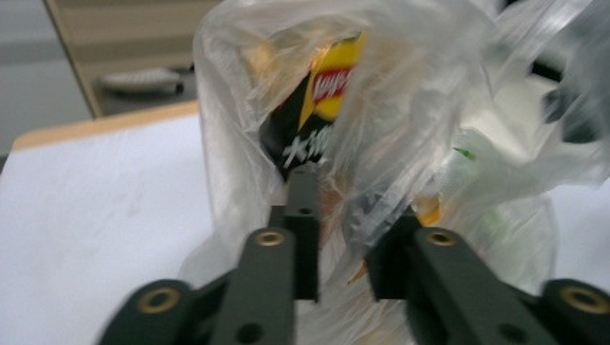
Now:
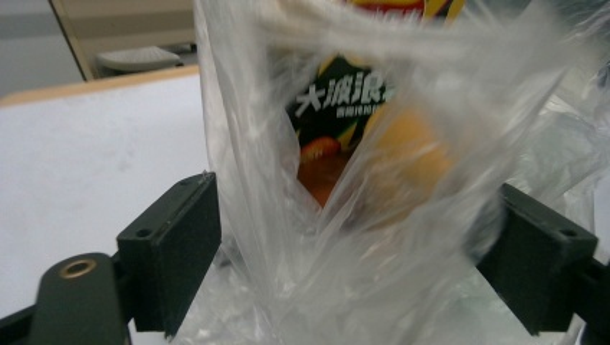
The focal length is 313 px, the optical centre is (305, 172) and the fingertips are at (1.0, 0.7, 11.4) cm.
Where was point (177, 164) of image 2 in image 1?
[181, 208]
